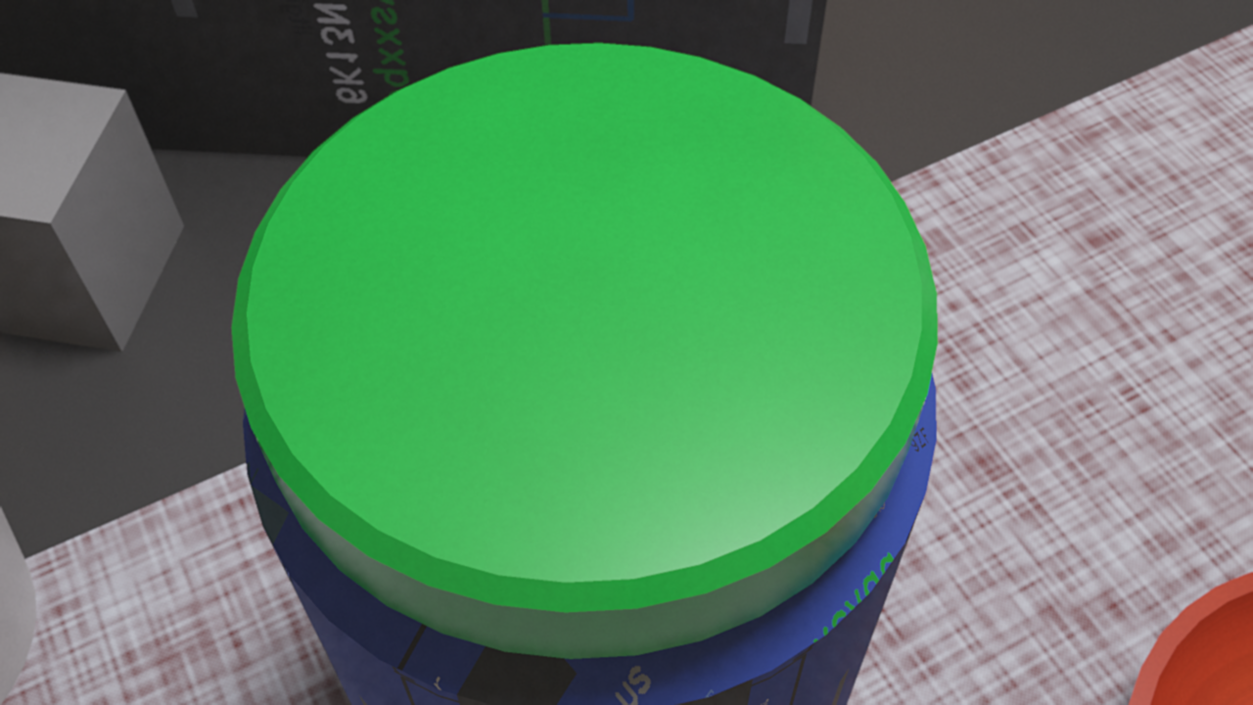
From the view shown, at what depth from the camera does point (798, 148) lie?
0.487 ft

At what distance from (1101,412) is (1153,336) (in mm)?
24

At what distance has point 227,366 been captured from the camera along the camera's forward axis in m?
0.274

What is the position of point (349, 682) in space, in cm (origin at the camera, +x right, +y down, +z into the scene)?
(-3.3, 4.0, 16.0)

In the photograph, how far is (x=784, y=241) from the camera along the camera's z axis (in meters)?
0.141

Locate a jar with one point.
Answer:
(589, 387)

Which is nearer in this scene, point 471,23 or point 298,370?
point 298,370

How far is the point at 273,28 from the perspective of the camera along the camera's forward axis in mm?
275

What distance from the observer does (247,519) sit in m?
0.252

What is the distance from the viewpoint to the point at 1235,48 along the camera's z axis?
0.324 metres

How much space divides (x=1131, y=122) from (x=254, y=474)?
0.780 feet

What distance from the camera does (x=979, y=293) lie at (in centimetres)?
28.2

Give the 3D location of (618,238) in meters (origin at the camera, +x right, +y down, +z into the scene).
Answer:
(-0.001, -0.012, 0.141)

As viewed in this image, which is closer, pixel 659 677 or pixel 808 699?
pixel 659 677

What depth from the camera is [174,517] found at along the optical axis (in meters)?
0.253

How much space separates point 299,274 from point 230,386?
0.464ft

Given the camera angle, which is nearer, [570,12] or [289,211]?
[289,211]

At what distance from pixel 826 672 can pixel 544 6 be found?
0.526 feet
